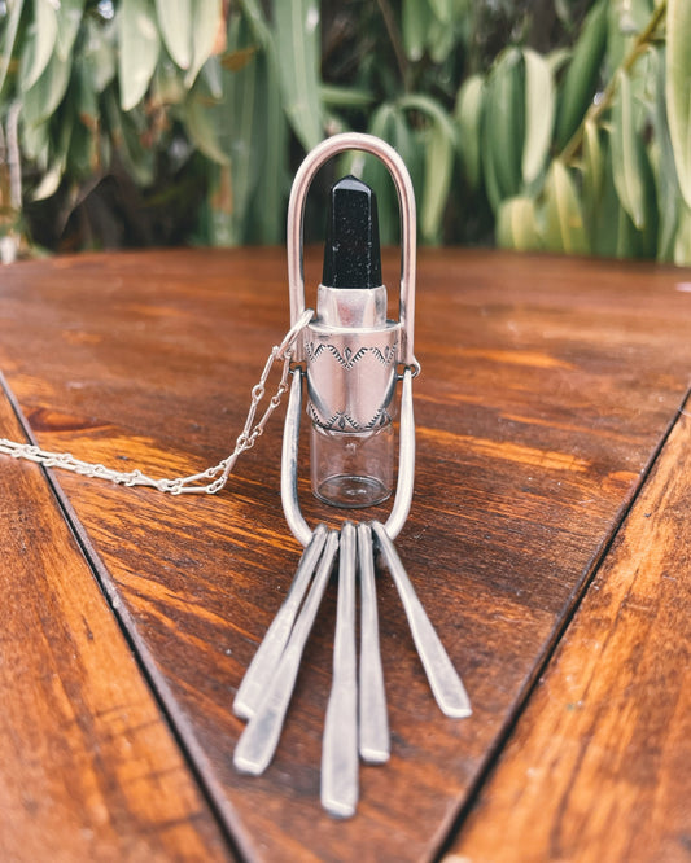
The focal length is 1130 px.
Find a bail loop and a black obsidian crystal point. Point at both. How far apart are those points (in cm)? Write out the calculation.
Bail loop: at (406, 228), depth ~ 20.6 cm
Black obsidian crystal point: at (351, 237), depth ~ 19.7 cm
Offset across the image ~ 1.0 cm
Depth offset = 20.6 - 19.7 = 0.9 cm
Straight-line distance = sqrt(offset across the image**2 + depth offset**2) = sqrt(1.0**2 + 0.9**2) = 1.3 cm
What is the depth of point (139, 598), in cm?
18.0
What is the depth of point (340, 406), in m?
0.202
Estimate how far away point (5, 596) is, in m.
0.182
